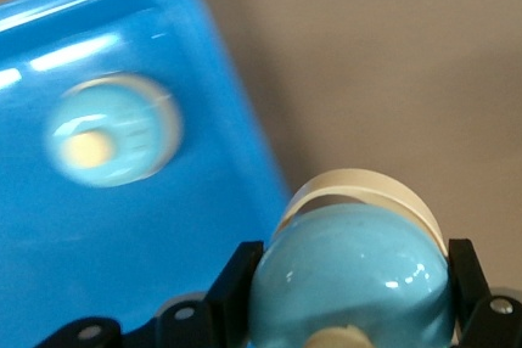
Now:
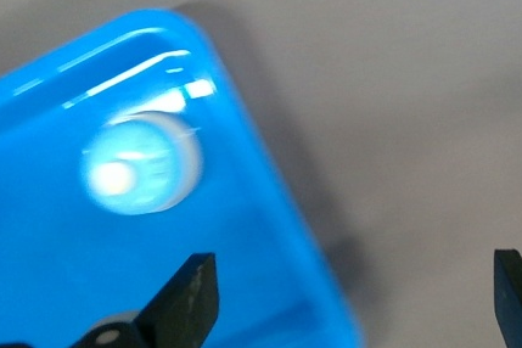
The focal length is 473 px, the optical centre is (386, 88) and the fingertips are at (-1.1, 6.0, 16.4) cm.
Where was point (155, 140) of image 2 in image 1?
[136, 109]
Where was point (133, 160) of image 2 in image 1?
[110, 131]
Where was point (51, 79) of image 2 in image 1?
[12, 31]
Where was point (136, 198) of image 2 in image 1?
[113, 171]
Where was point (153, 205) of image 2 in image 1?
[131, 175]
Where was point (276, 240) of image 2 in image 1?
[260, 212]
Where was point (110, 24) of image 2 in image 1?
out of view
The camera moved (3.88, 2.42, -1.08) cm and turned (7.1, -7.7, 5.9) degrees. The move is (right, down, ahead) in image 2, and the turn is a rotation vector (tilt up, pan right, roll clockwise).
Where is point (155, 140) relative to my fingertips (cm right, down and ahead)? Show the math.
Match in image 1: (136, 109)
Lens distortion: small
Corrected for the turn = (136, 109) rotated by (-7.1, 7.7, -5.9) degrees = (215, 187)
Disparity in x = 215 − 155 = 60 px
Pixels from centre = 215 − 386 = -171 px
Depth = (focal length × move right − pixels from centre × move ahead) ÷ disparity = (473 × 3.88 − (-171) × (-1.08)) ÷ 60 = (1835.24 − 184.68) ÷ 60 = 1650.56 ÷ 60 = 27.5 cm
Right of the camera = (x − centre x) × depth ÷ focal length = (155 − 386) × 27.5 ÷ 473 = -13.4 cm
Down from the camera = (y − centre y) × depth ÷ focal length = (140 − 88) × 27.5 ÷ 473 = 3.0 cm
From the fingertips = (right, down, depth) − fingertips = (-13.4, 3.0, 27.5) − (-1.1, 6.0, 16.4) = (-12.3, -3.0, 11.1) cm
If I closed now, would that point be between the fingertips? no
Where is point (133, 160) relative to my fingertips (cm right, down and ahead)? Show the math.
Match in image 1: (110, 131)
Lens distortion: small
Corrected for the turn = (110, 131) rotated by (-7.1, 7.7, -5.9) degrees = (193, 210)
Disparity in x = 193 − 133 = 60 px
Pixels from centre = 193 − 386 = -193 px
Depth = (focal length × move right − pixels from centre × move ahead) ÷ disparity = (473 × 3.88 − (-193) × (-1.08)) ÷ 60 = (1835.24 − 208.44) ÷ 60 = 1626.8 ÷ 60 = 27.1 cm
Right of the camera ≈ -14.6 cm
Down from the camera ≈ 4.2 cm
From the fingertips = (right, down, depth) − fingertips = (-14.6, 4.2, 27.1) − (-1.1, 6.0, 16.4) = (-13.5, -1.8, 10.7) cm
If I closed now, would that point be between the fingertips? no
